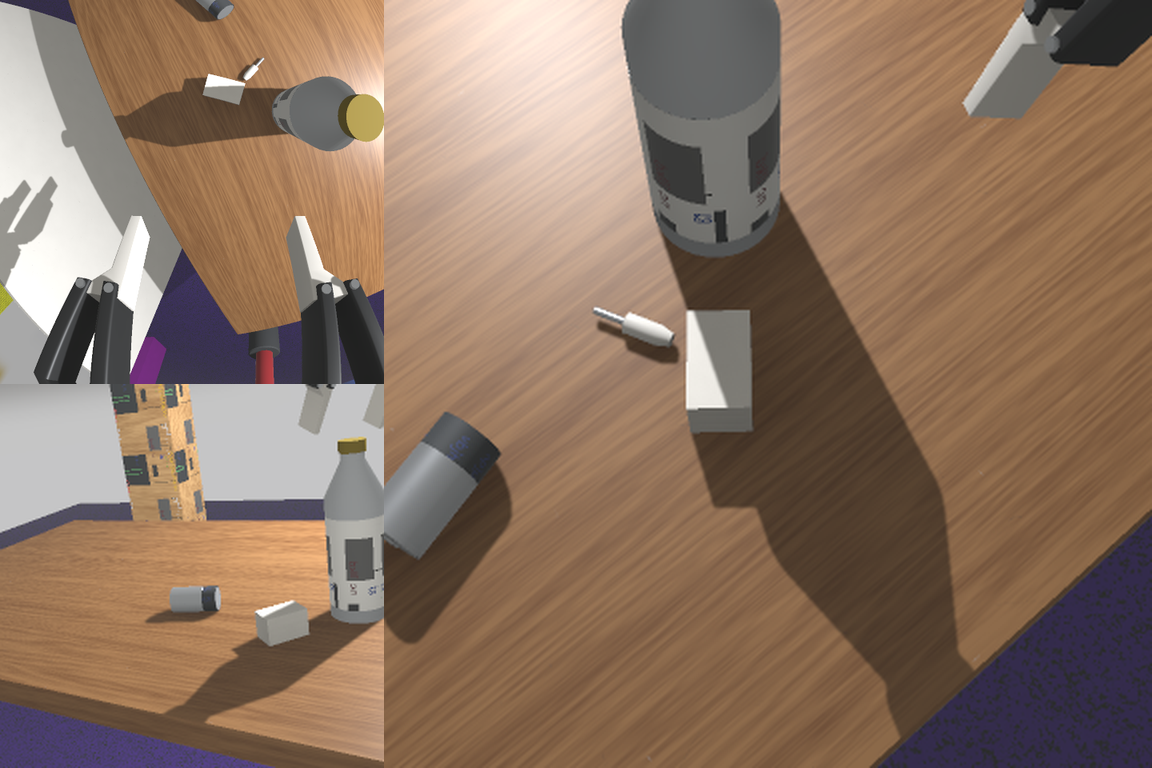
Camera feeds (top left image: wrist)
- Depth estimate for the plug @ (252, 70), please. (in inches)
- ~10.4 inches.
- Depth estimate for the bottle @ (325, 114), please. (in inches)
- ~5.1 inches.
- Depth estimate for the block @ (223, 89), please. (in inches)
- ~10.4 inches.
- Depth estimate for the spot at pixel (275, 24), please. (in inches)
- ~9.4 inches.
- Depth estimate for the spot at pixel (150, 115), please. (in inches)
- ~13.0 inches.
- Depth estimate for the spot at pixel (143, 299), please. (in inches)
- ~27.6 inches.
